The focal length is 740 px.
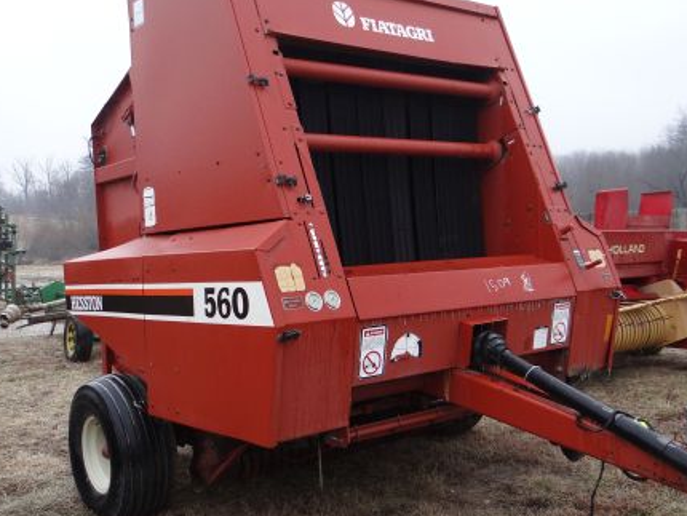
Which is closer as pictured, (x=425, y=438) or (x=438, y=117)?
(x=438, y=117)

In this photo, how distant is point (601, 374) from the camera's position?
276 inches

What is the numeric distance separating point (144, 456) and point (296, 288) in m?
1.42

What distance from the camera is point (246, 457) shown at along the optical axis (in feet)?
12.8

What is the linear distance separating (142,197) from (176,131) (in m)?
0.53

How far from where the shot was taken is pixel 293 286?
2867mm

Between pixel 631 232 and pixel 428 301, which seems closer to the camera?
pixel 428 301

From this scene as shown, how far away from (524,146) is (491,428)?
2.14 m

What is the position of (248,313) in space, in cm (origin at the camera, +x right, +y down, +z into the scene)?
(-37, 22, 290)

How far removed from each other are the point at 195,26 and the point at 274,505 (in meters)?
2.44

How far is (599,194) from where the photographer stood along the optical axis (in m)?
7.84

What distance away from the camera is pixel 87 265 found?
4.15 meters

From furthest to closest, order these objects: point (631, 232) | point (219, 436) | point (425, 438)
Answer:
1. point (631, 232)
2. point (425, 438)
3. point (219, 436)

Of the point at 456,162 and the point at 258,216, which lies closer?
the point at 258,216

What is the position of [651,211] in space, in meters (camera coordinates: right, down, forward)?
(3.48, -0.52, 8.29)

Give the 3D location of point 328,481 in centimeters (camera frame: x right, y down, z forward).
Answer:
(-9, 127, 416)

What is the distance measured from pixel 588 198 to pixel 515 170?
4790 centimetres

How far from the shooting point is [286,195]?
3.06 metres

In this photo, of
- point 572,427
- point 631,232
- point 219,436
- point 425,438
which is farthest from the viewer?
point 631,232

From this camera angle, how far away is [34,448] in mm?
5253

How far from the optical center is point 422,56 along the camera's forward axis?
3882mm

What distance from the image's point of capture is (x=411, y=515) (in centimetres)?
362

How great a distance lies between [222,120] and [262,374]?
1216mm
